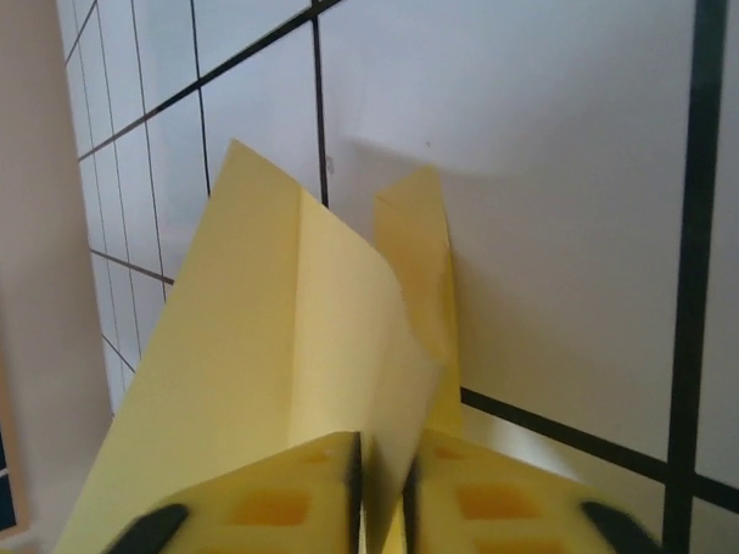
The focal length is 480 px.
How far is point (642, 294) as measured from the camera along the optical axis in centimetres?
7.7

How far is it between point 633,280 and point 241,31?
161mm

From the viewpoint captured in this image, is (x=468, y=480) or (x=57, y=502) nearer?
(x=468, y=480)

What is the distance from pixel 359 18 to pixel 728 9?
83 millimetres

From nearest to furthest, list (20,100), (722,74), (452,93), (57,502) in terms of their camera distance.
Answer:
(722,74), (452,93), (20,100), (57,502)

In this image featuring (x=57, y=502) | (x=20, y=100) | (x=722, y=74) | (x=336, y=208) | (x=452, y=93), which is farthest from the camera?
(x=57, y=502)

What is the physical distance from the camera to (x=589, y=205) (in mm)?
82

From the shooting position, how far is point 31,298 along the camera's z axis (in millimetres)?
550

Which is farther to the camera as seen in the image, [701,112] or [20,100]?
[20,100]

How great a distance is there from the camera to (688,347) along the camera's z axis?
7.2 cm

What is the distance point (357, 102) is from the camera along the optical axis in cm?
12.8

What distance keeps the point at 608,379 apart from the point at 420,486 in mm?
40

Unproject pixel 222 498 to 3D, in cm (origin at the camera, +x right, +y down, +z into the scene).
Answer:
(-2.0, 3.1, 6.6)

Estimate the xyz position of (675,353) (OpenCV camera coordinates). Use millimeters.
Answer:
(48, 12, 74)

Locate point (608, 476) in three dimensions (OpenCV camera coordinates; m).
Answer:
(0.043, 0.036, 0.085)

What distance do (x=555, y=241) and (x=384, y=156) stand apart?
0.170 feet

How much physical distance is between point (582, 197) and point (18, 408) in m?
0.67

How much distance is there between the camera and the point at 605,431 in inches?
3.34

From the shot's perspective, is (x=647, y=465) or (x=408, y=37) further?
(x=408, y=37)

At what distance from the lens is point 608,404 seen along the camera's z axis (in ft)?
0.27

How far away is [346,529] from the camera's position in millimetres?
61

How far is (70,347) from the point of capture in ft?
1.89

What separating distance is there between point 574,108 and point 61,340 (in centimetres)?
64.1
